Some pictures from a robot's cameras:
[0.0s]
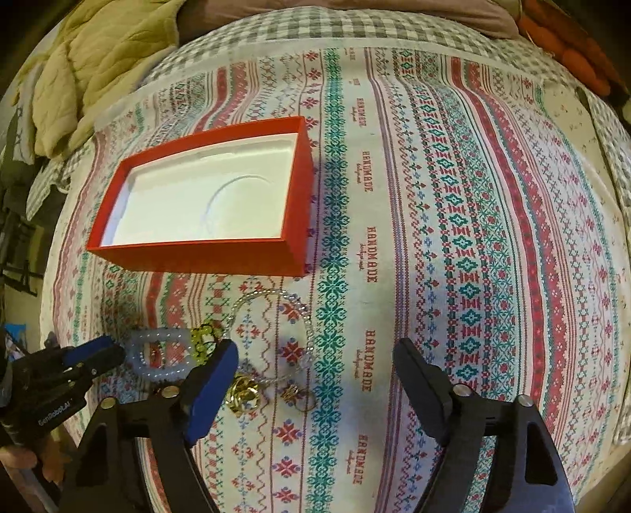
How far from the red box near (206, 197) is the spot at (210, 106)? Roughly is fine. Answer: Roughly 8 in in a straight line.
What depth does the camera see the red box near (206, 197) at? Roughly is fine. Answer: 6 in or so.
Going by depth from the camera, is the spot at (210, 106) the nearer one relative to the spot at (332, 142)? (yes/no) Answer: No.
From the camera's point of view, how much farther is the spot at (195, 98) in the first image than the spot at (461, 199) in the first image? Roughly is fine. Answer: Depth difference is 3 in.
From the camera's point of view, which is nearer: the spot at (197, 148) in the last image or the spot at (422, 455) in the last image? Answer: Closer: the spot at (422, 455) in the last image
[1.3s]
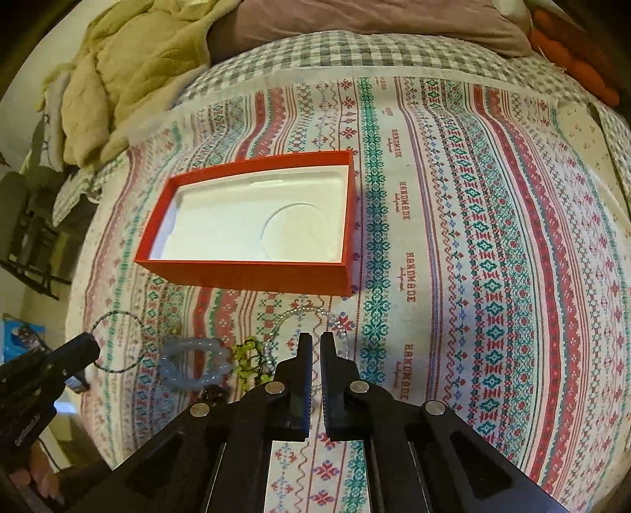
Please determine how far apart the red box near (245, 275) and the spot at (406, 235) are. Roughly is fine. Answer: That's roughly 5 in.
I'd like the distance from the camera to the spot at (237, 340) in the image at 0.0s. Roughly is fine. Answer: It's roughly 6 in from the lens.
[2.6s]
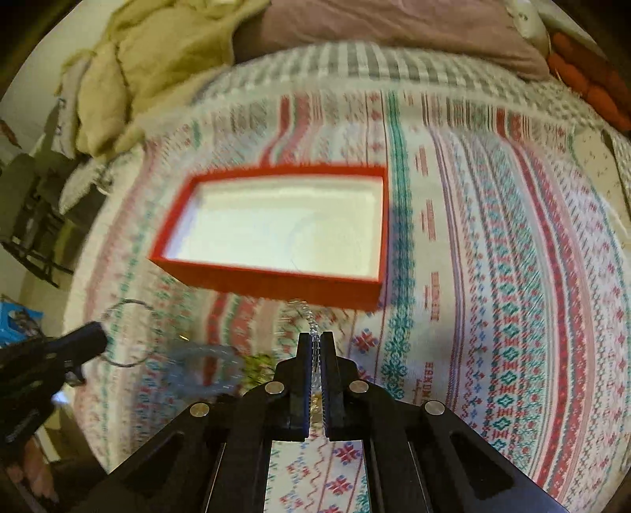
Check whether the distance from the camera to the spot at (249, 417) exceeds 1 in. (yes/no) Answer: Yes.
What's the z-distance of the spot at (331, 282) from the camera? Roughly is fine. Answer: About 5 in.
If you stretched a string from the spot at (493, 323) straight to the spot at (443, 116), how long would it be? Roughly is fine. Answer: ~10 in
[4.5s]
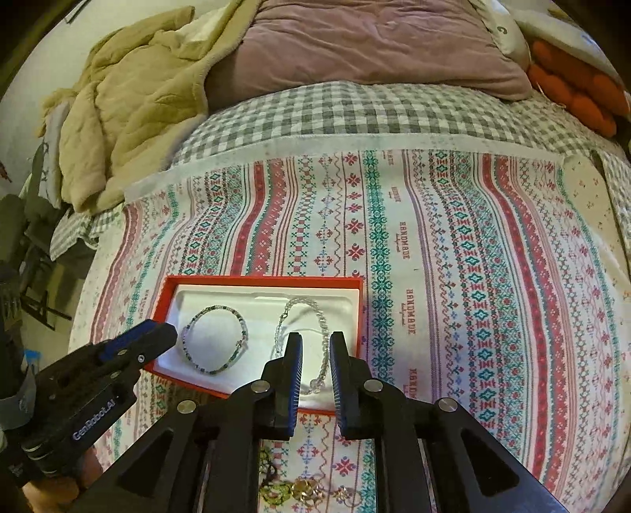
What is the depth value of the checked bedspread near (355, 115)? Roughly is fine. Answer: Roughly 12 in.
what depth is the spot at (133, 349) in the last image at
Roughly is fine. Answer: Close to 5 in.
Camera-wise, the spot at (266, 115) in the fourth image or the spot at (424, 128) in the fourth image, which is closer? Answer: I'd say the spot at (424, 128) in the fourth image.
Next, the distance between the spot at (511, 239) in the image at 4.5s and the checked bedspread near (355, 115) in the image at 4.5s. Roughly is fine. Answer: 10 in or so.
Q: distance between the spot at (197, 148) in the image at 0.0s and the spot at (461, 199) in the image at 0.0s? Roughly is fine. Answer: About 8 in, straight-line.
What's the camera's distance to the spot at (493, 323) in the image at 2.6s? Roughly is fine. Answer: 6 in or so.
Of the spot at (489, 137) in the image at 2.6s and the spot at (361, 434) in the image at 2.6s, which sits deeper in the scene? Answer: The spot at (489, 137) in the image at 2.6s is deeper.
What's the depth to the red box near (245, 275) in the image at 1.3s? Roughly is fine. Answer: Depth: 6 in.
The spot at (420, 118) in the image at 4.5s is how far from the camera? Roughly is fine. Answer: I'd say 11 in.
